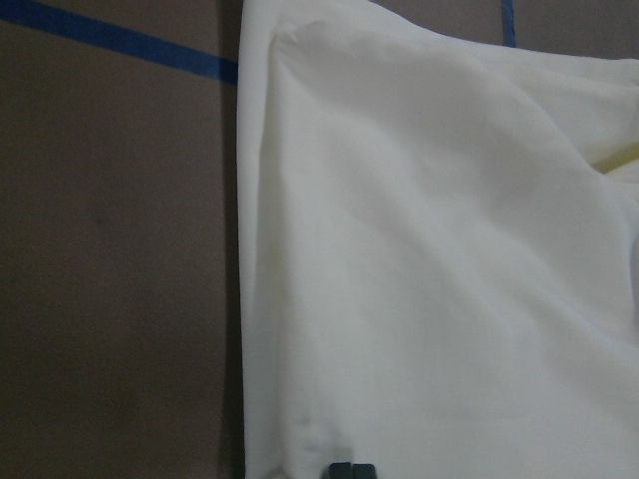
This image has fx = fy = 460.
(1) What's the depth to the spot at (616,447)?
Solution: 0.234 m.
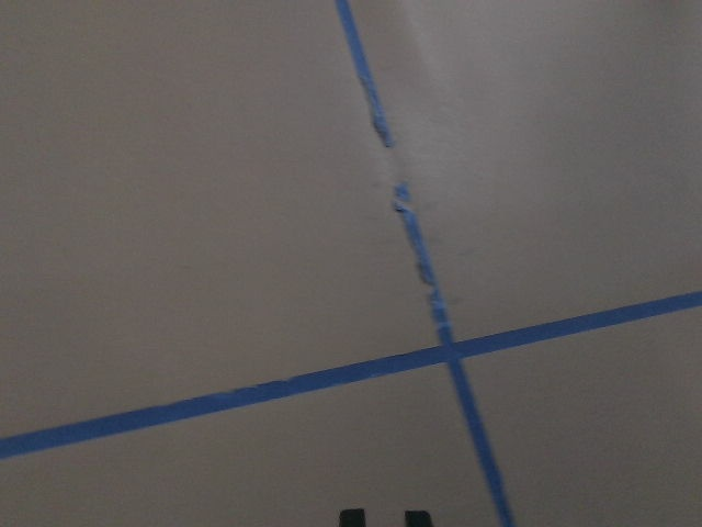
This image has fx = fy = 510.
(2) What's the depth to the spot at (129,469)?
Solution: 0.260 m.
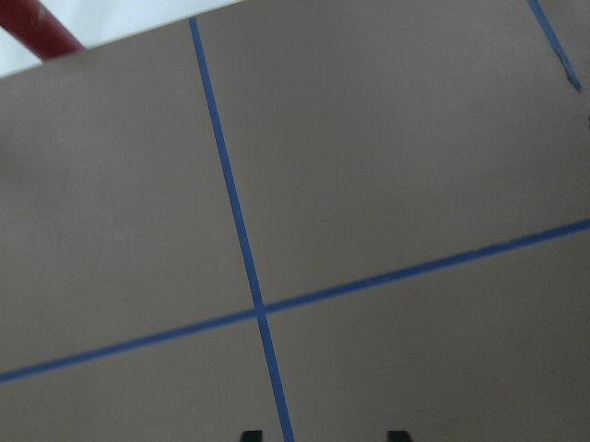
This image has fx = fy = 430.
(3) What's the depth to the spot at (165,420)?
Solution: 0.441 m.
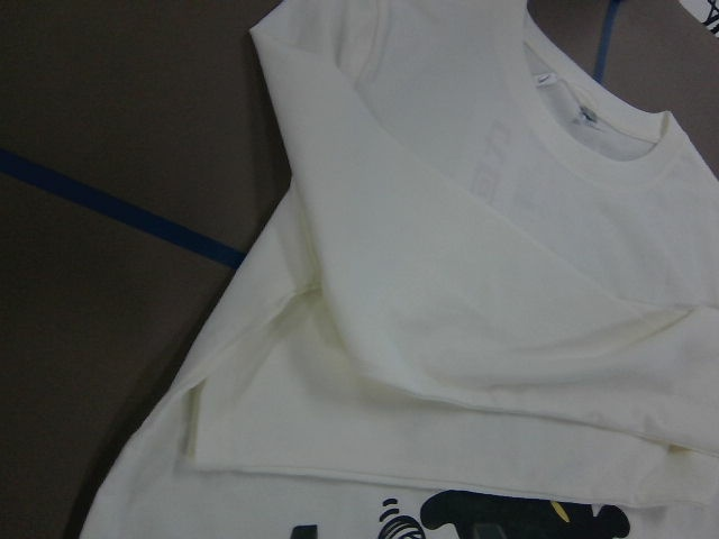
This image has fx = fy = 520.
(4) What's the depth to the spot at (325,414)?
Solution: 0.275 m.
